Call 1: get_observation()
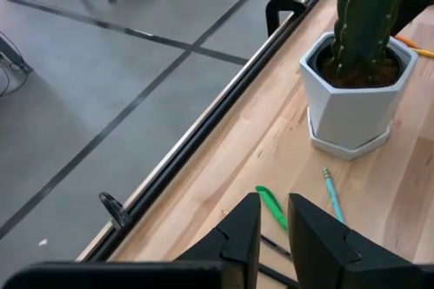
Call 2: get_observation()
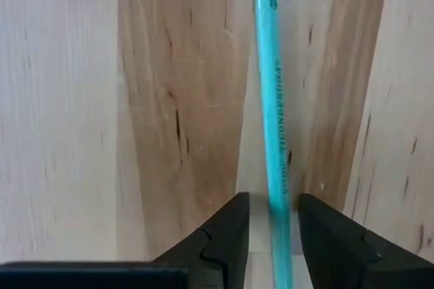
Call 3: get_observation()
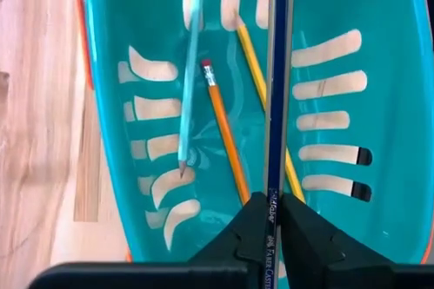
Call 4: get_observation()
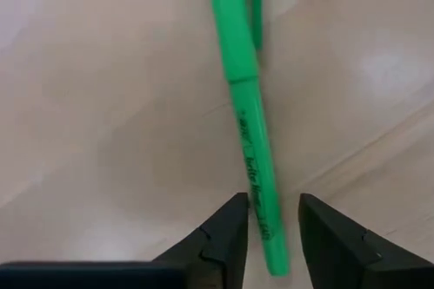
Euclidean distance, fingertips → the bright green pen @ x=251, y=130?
3.3 centimetres
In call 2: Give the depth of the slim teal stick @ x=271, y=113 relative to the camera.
9.5 centimetres
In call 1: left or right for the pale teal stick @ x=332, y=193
right
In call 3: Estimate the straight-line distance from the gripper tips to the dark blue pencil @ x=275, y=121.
3.5 centimetres
